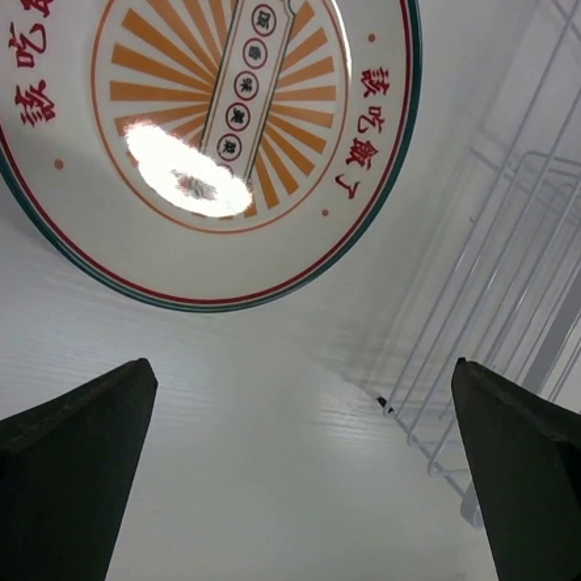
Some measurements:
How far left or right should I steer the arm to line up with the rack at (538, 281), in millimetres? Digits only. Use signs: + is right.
205
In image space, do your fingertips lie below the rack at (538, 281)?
yes
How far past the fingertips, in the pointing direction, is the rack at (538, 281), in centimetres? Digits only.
23.4
